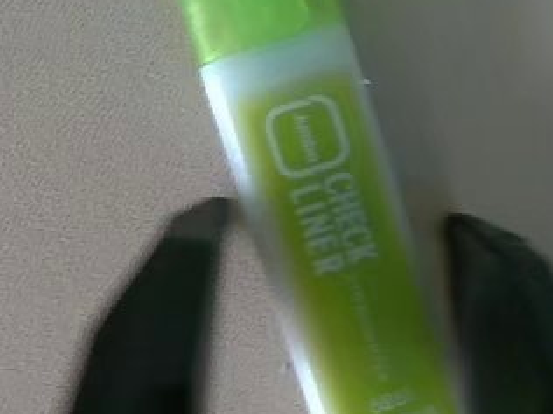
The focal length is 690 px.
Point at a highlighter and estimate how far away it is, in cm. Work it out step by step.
Location: (303, 158)
Opposite edges: (241, 196), (384, 151)
Apparent size = √((384 − 241)² + (196 − 151)²) = 150 px
True size ≈ 2.3 cm
Depth = focal length × true size / apparent size = 690 × 2.3 / 150 = 10.6 cm
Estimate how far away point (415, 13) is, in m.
0.119
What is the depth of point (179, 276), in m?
0.091
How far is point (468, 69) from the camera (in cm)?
12.0
